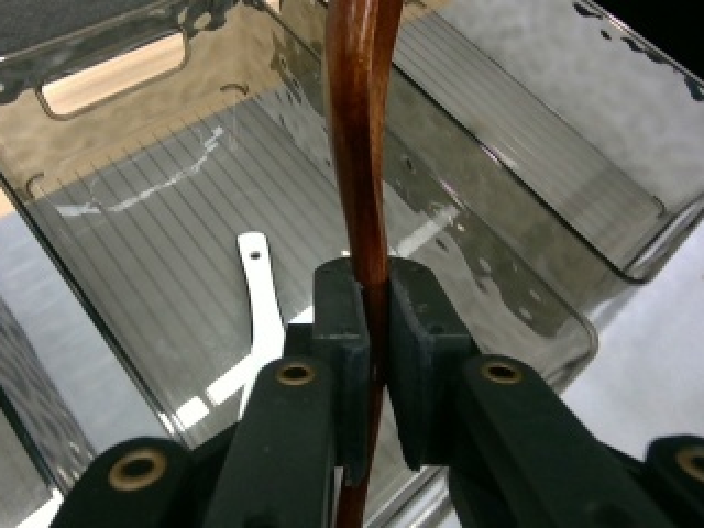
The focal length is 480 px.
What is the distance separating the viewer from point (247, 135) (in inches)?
11.85

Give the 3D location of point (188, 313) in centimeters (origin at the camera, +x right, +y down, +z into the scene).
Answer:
(-8.6, 2.6, 24.5)

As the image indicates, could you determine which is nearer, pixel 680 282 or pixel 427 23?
pixel 680 282

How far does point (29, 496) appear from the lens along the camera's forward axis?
19.8cm

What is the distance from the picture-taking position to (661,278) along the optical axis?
0.314m

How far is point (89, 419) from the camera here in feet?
0.711

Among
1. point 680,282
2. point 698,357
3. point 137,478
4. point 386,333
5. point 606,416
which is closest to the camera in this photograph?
point 137,478

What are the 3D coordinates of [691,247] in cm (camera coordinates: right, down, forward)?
(22.9, -1.1, 33.1)

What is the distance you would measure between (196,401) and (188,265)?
0.073 meters

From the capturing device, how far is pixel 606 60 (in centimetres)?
31.7

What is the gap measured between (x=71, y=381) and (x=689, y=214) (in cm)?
32.8

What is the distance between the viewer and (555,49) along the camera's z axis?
338mm

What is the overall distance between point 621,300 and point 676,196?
8.8 cm

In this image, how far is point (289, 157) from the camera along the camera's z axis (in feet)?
0.982

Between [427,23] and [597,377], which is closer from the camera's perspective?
[597,377]

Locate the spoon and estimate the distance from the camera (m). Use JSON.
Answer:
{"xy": [361, 133], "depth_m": 0.076}

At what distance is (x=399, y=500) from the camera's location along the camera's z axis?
0.745 feet

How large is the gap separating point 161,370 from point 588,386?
23.0 cm
